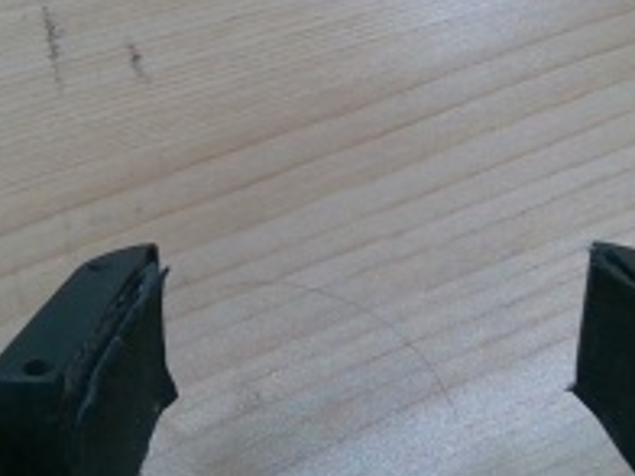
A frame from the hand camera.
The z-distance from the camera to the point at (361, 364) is 14.2 cm.
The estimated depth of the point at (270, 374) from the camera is 14.2 cm.
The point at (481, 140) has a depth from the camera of 17.1 cm.
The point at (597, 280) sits 9.6 cm from the camera.
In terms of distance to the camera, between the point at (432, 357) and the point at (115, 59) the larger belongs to the point at (115, 59).
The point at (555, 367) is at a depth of 14.0 cm.
